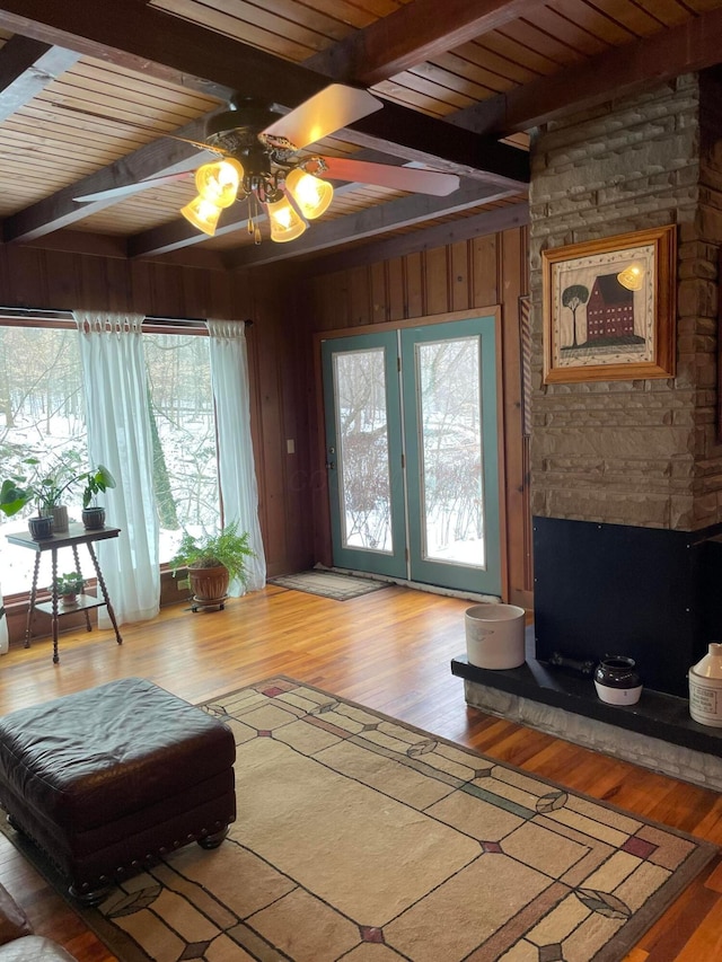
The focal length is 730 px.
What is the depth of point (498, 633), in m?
3.299
